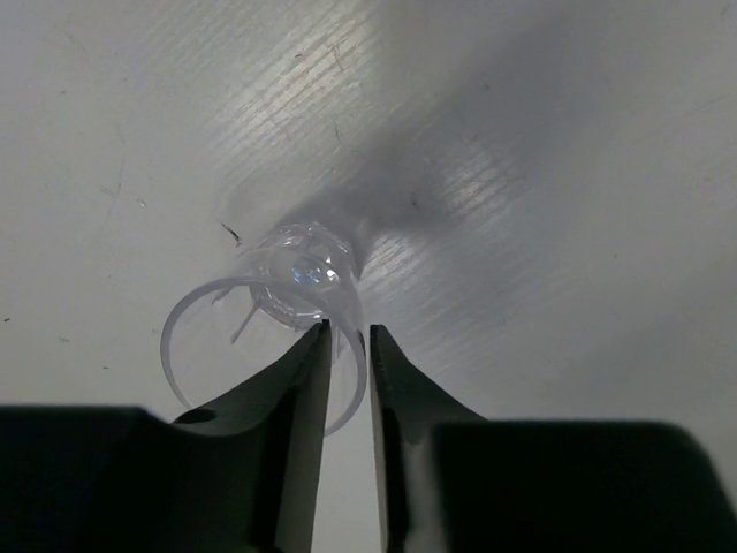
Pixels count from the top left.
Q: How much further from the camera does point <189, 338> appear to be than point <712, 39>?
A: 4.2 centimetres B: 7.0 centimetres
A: B
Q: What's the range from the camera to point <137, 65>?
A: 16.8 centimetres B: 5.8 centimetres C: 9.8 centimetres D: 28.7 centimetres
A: A
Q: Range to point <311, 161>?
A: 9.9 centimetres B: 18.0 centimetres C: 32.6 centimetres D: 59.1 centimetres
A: B
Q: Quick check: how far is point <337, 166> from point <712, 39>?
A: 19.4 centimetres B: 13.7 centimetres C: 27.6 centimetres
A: B
